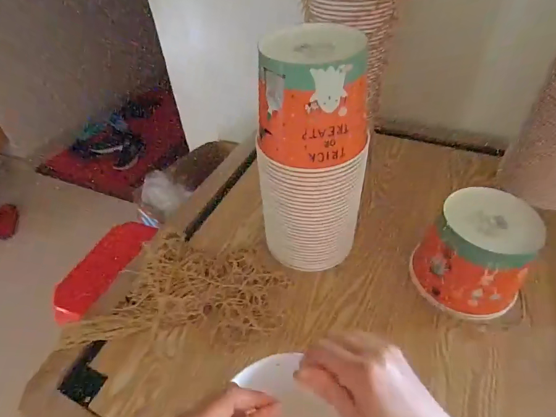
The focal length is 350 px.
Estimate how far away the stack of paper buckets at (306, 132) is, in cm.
51.0
